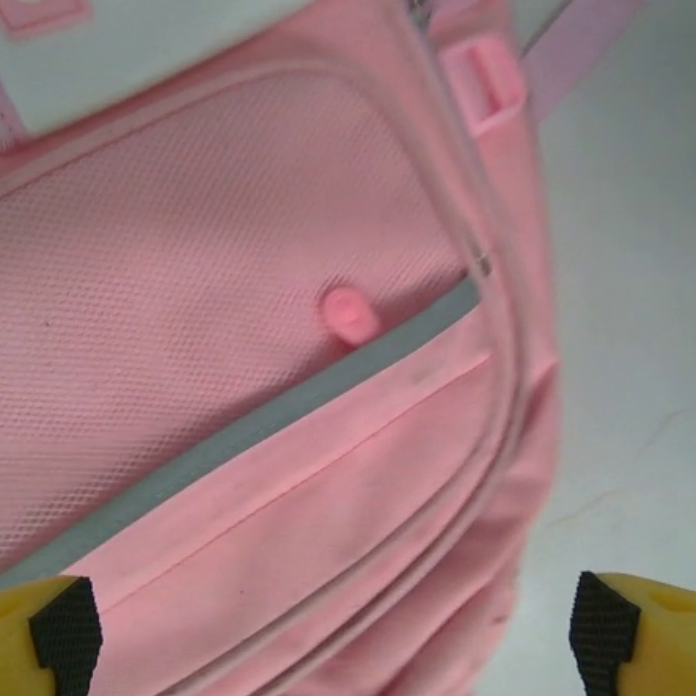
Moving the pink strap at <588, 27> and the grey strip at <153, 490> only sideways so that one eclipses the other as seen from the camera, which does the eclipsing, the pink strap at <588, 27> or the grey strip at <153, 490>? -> the grey strip
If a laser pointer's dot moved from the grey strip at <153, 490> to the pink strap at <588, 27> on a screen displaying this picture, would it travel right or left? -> right
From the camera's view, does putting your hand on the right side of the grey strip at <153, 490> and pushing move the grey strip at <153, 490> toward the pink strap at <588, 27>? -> no
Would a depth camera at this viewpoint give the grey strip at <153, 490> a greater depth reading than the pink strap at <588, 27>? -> no
